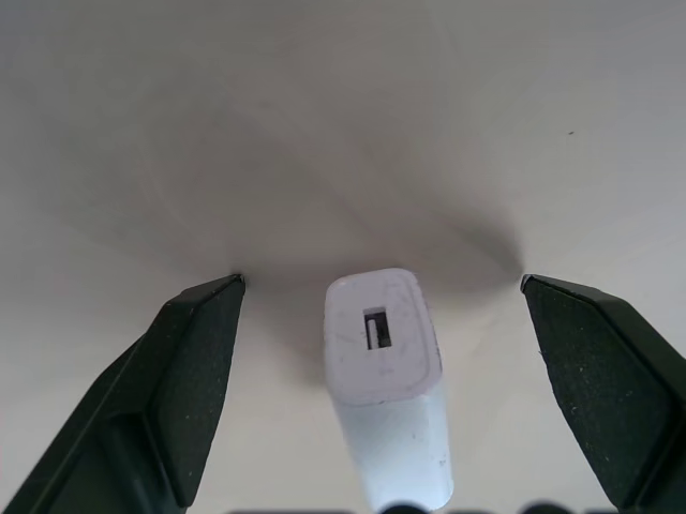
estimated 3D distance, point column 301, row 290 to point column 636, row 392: 7.0 cm
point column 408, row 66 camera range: 7.8 cm
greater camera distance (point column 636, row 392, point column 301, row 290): point column 301, row 290
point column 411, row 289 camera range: 9.1 cm
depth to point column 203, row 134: 8.3 cm
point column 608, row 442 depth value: 7.1 cm
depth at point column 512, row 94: 8.2 cm
